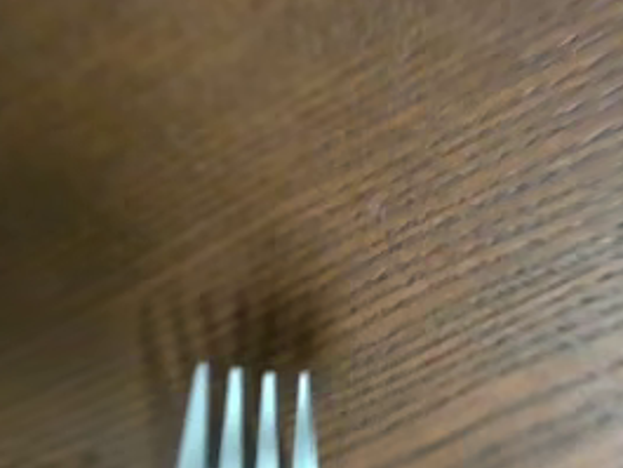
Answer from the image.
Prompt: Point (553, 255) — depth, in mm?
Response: 125 mm

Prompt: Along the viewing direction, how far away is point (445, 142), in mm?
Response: 123 mm

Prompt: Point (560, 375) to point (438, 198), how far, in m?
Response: 0.036 m

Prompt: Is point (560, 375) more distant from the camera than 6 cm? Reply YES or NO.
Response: YES

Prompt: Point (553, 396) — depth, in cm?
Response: 12.9 cm

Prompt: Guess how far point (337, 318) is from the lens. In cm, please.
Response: 12.8 cm

